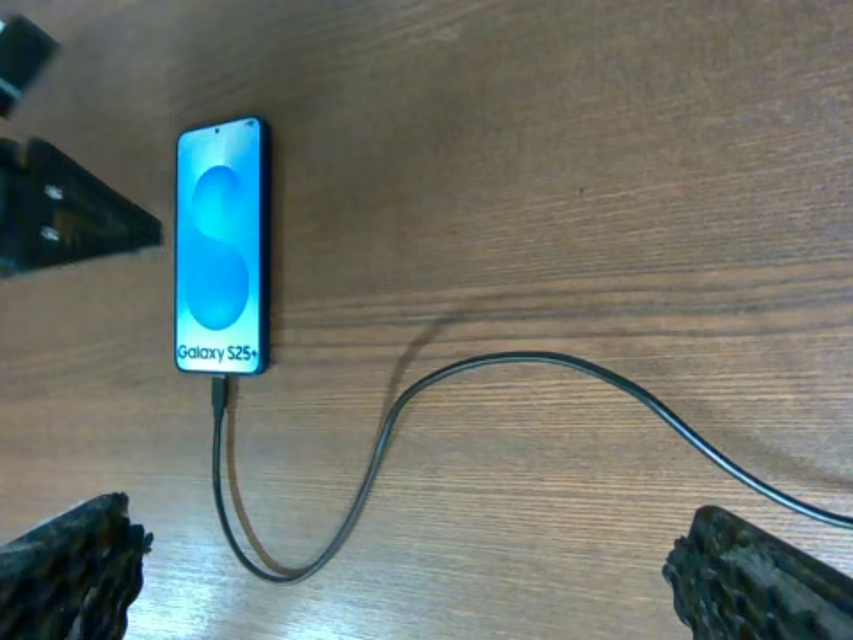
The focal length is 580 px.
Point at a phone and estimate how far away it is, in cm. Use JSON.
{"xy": [224, 150], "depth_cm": 36.3}
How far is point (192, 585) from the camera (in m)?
0.379
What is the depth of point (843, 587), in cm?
6.4
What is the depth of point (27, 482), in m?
0.459
